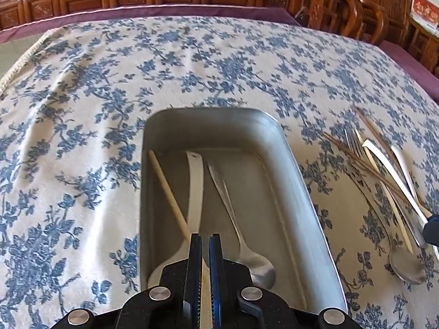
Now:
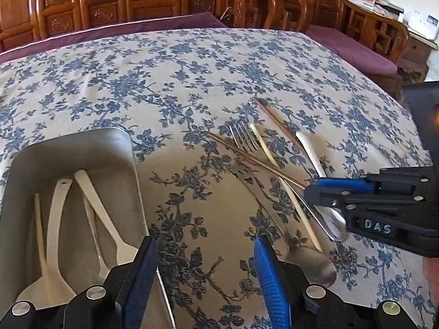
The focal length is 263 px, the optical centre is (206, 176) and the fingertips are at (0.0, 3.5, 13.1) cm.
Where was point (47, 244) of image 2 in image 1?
[187, 218]
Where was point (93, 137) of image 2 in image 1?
[233, 115]
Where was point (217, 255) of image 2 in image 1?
[341, 247]
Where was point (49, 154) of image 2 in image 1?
[181, 123]
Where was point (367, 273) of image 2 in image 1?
out of view
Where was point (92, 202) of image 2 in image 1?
[215, 180]
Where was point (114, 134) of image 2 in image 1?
[257, 116]
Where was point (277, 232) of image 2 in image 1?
[383, 232]
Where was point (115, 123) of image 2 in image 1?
[232, 104]
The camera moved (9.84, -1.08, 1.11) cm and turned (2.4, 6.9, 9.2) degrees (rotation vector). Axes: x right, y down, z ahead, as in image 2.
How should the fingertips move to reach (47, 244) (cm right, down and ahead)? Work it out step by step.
Same point in image 1: (187, 218)
Lens distortion: too large to triangulate
Depth by eye ≈ 18.3 cm
Right of the camera ≈ -13.2 cm
Down from the camera ≈ 5.6 cm
Offset = (right, down, depth) - fingertips = (-13.2, 5.6, 18.3) - (0.0, 3.5, 13.1) = (-13.2, 2.1, 5.2) cm
Between the fingers? no
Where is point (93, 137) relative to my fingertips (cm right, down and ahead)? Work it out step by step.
Same point in image 1: (233, 115)
Lens distortion: too large to triangulate
Depth by eye ≈ 23.7 cm
Right of the camera ≈ -11.0 cm
Down from the camera ≈ -3.9 cm
Offset = (right, down, depth) - fingertips = (-11.0, -3.9, 23.7) - (0.0, 3.5, 13.1) = (-11.0, -7.4, 10.6) cm
Between the fingers? no
